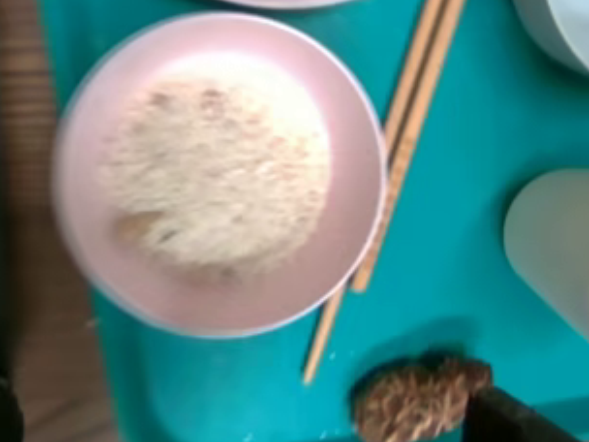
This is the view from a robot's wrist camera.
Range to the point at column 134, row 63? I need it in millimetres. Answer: 226 millimetres
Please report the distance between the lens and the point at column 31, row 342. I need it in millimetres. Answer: 284 millimetres
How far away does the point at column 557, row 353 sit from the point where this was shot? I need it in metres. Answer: 0.325 metres
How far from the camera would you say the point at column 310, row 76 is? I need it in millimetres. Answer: 259 millimetres
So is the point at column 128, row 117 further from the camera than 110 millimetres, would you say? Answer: yes
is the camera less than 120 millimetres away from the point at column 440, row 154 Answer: no
